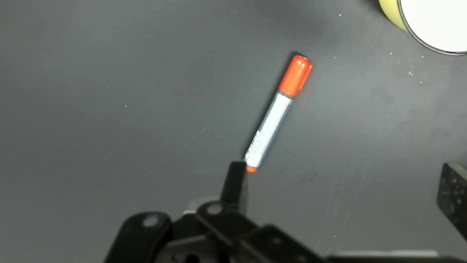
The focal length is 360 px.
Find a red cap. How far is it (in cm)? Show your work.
Location: (299, 69)
Edge pixels: (286, 94), (305, 57)
Size in pixels = √((305 − 286)² + (94 − 57)²) = 42 px
Real size ≈ 3.9 cm
Depth = focal length × real size ÷ size in pixels = 360 × 3.9 ÷ 42 = 33.4 cm
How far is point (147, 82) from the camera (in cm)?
35.6
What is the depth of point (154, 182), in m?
0.405
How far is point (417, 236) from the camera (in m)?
0.432
